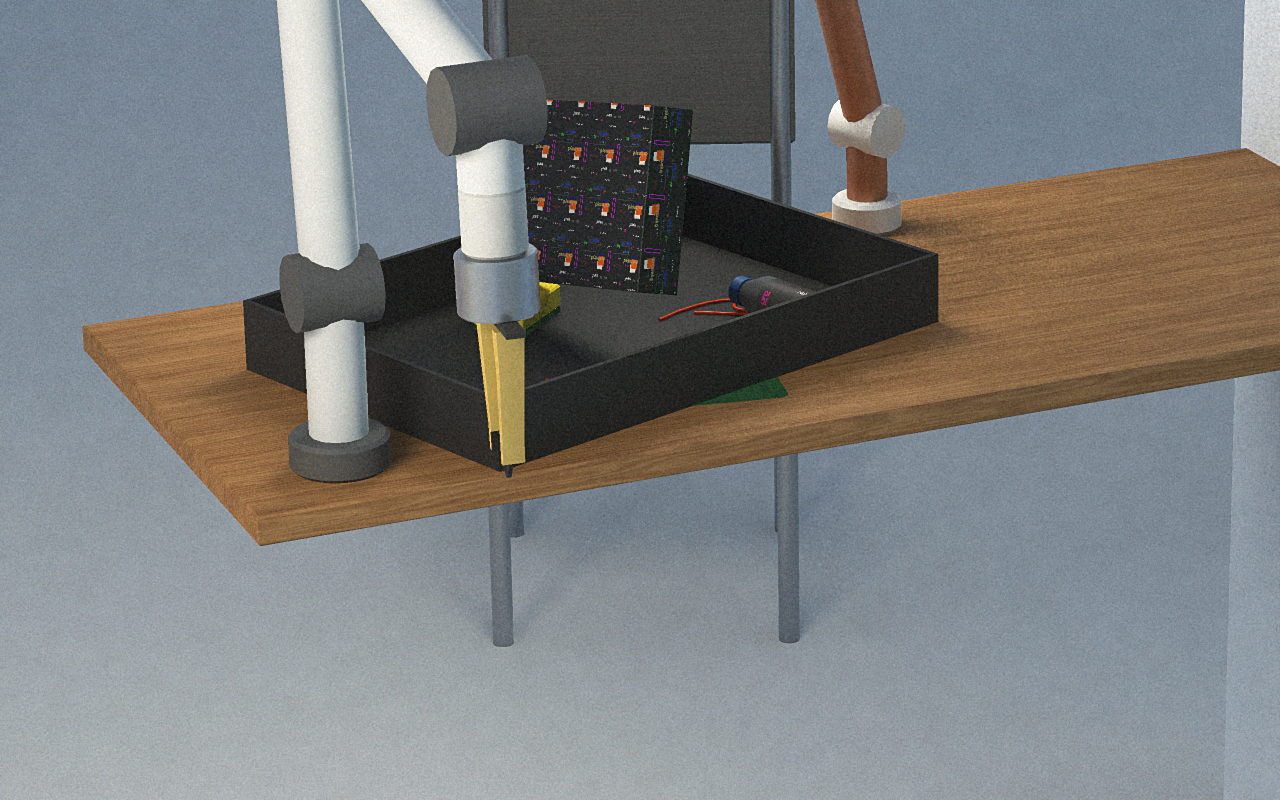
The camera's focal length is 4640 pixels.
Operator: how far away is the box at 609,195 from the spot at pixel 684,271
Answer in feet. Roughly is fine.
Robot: 1 foot.
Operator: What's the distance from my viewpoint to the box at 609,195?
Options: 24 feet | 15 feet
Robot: 15 feet
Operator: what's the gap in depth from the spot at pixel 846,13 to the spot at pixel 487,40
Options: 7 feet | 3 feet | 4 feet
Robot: 4 feet
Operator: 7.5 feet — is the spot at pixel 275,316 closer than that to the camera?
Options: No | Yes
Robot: No
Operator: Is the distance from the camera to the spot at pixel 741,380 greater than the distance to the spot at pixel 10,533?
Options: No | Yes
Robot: No
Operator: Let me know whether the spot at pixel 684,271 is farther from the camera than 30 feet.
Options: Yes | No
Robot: No
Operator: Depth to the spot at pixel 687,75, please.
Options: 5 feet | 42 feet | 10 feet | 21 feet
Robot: 21 feet
